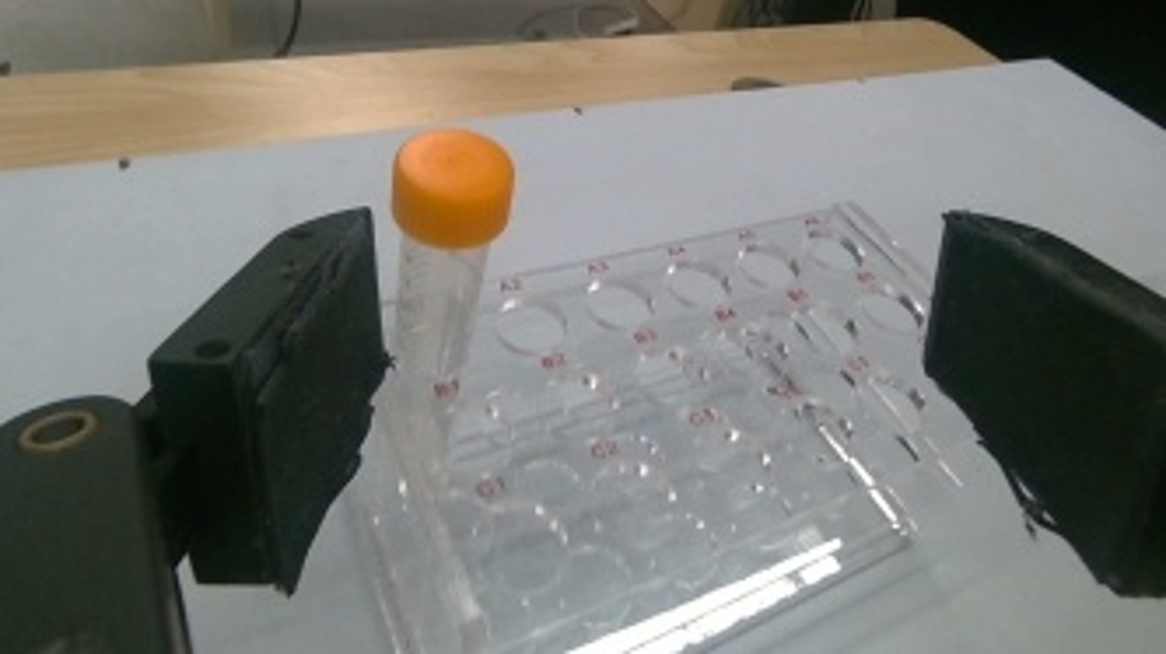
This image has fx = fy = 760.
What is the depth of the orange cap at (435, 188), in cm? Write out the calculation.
Actual span ≈ 2.0 cm
Endpoints: (393, 188), (512, 188)
Span in the image = 512 - 393 = 119 px
Distance from the camera = focal length · actual span / span in the image = 760 · 2.0 / 119 = 12.8 cm
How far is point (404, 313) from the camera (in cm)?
15.0
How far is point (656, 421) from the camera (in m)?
0.163
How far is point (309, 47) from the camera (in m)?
1.676
